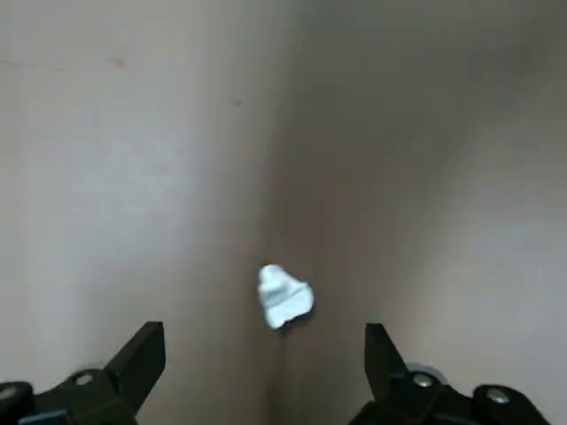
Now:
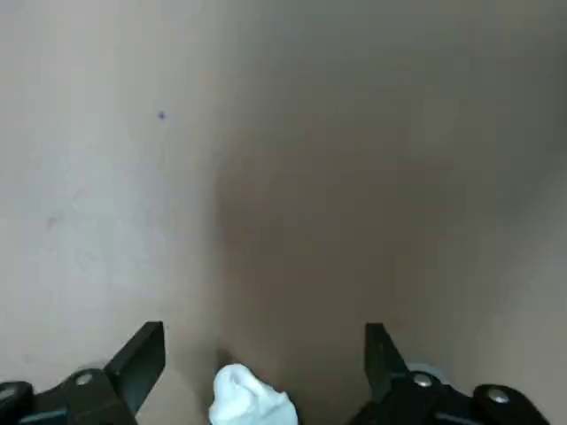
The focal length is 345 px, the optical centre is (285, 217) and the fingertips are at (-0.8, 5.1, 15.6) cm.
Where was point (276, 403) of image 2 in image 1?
[299, 287]
